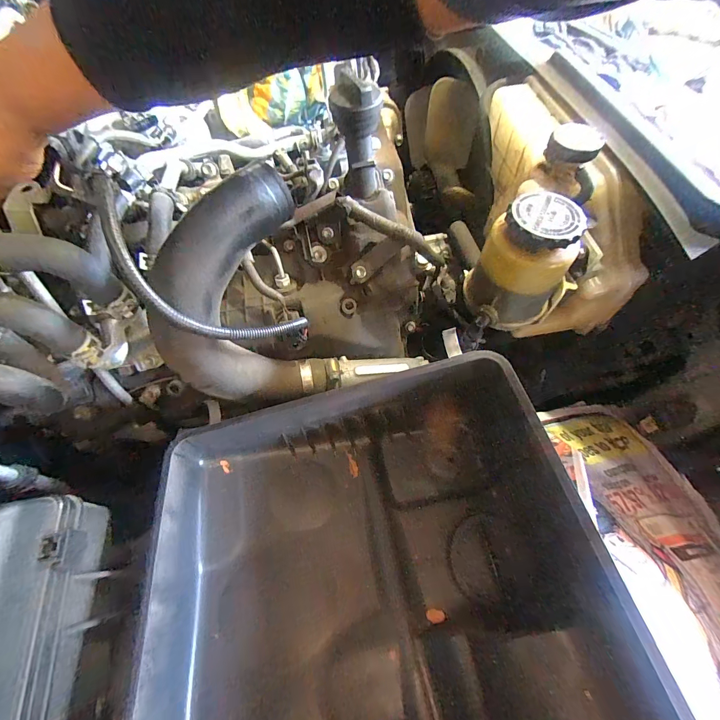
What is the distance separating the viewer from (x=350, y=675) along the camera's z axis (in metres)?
0.271

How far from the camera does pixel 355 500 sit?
1.167ft

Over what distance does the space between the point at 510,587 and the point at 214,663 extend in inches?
9.56

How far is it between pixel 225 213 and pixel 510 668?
0.398 metres

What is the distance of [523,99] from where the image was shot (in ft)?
1.413

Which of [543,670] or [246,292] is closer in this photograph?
[543,670]

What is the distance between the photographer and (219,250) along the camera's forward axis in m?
0.272

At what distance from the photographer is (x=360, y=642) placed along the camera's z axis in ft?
0.934

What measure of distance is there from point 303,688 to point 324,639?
33 mm

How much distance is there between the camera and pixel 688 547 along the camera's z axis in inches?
12.13

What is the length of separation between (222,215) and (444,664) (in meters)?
0.384

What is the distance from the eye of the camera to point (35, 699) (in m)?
0.214

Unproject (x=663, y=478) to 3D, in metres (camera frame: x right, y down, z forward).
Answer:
(0.368, 0.142, 0.414)

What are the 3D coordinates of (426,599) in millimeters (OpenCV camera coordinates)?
(58, 209, 303)

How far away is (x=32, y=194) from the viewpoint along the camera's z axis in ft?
0.961

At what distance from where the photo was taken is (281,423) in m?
0.329

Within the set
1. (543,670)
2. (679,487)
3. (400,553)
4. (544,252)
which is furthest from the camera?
(679,487)

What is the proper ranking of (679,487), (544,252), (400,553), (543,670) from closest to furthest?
(543,670) → (544,252) → (400,553) → (679,487)

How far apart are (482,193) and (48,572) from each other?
731 millimetres

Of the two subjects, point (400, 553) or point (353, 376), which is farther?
point (353, 376)

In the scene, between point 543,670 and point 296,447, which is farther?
point 296,447

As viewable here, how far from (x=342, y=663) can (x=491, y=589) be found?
0.447ft

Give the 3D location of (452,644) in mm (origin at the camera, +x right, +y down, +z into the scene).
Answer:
(74, 225, 274)
